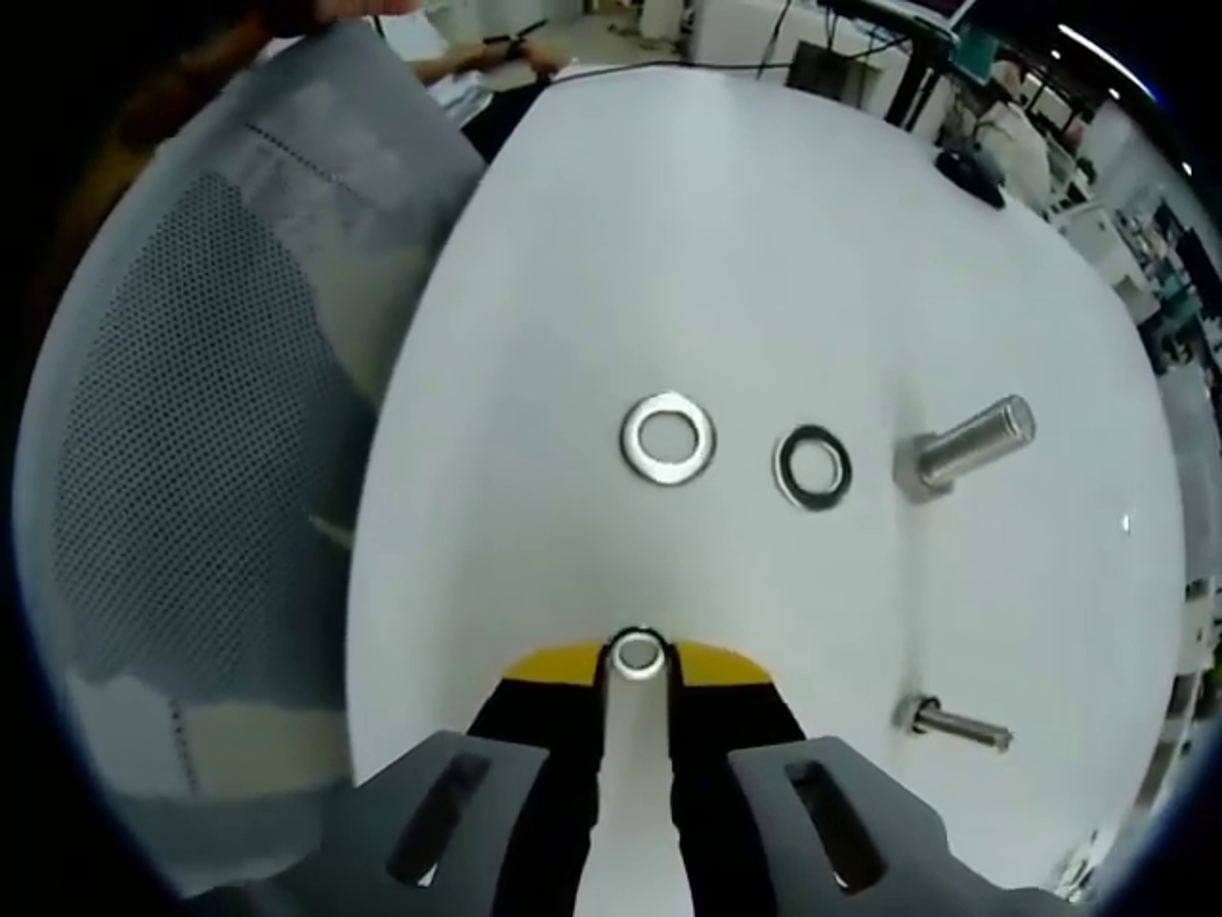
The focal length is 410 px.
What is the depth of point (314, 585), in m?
0.134
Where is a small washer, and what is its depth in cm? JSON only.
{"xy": [663, 472], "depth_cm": 14.8}
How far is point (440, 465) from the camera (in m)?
0.149
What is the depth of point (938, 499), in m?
0.146
